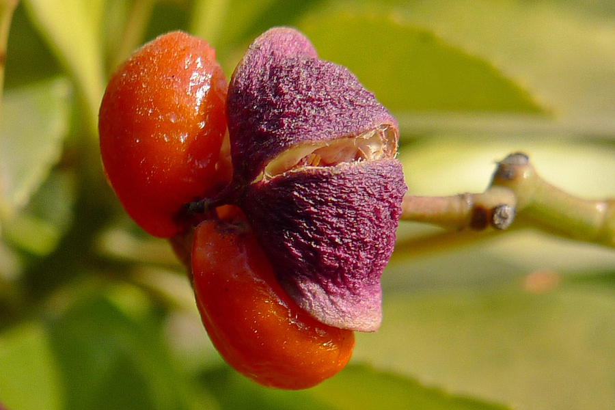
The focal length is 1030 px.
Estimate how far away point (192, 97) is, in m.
0.036
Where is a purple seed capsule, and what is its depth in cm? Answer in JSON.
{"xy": [315, 177], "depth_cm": 3.4}
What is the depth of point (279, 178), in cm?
3.4
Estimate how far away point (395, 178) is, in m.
0.035
